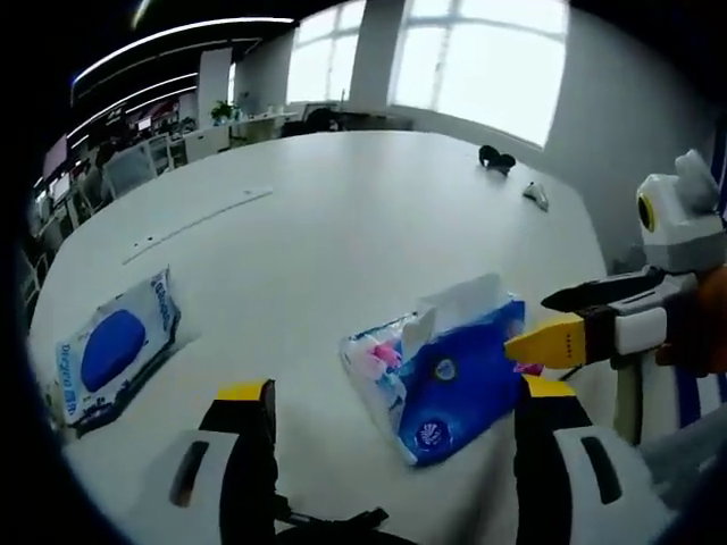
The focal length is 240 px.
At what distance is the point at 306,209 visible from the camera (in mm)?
329

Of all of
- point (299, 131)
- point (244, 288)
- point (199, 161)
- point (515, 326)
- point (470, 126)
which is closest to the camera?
point (515, 326)

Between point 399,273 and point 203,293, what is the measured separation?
0.203 metres

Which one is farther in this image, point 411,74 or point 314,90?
point 314,90

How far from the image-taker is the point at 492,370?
0.152 meters

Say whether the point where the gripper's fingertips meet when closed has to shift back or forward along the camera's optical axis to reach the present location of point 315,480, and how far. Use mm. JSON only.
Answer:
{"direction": "back", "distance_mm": 26}

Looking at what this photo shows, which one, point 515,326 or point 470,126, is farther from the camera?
point 470,126

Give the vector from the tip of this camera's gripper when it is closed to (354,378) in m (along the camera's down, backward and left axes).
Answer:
(0.016, -0.029, 0.019)

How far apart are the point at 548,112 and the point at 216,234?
2346mm

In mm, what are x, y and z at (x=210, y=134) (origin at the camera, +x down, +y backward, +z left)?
(-1707, -1845, 2064)

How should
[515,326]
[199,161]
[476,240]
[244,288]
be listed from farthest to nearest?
[199,161], [476,240], [244,288], [515,326]

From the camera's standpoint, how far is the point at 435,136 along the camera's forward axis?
51.17 inches

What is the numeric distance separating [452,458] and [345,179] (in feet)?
1.523

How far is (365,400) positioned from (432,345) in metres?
0.059

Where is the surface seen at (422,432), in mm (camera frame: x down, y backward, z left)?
(90, -121, -21)

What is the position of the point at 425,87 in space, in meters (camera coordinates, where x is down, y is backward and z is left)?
(-2.031, -1.916, -0.404)

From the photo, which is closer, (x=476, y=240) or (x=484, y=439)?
(x=484, y=439)

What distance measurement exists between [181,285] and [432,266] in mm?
282

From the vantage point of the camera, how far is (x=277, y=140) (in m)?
0.771

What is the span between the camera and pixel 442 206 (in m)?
0.401

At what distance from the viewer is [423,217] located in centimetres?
35.4

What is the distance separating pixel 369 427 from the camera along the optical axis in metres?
0.131

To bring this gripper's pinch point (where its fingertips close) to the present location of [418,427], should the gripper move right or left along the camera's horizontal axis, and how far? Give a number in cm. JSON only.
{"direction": "right", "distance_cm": 2.1}

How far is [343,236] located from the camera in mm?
285

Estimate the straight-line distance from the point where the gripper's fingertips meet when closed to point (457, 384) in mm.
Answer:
55

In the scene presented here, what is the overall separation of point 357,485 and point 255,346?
12.3 cm

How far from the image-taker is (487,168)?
77.3 cm
